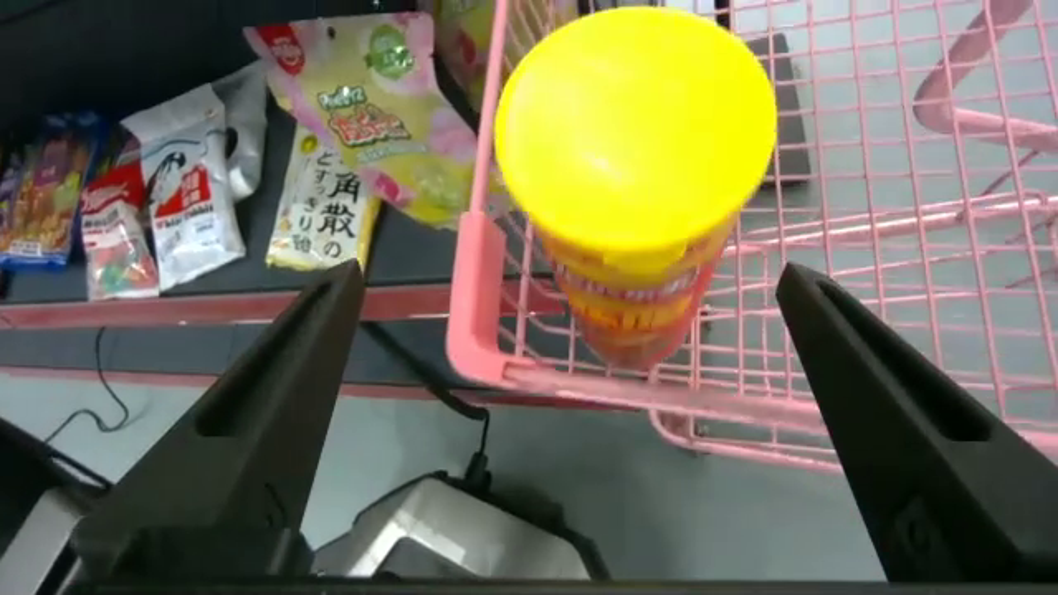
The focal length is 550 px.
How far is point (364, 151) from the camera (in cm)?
45.4
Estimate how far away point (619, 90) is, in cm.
13.6
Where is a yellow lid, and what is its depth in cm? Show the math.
Pixel: (637, 118)
Edge pixels: (539, 225), (730, 35)
Apparent span = √((730 - 539)² + (225 - 35)²) = 269 px
True span ≈ 6.9 cm
Depth = focal length · true span / apparent span = 550 · 6.9 / 269 = 14.1 cm
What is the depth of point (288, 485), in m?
0.09
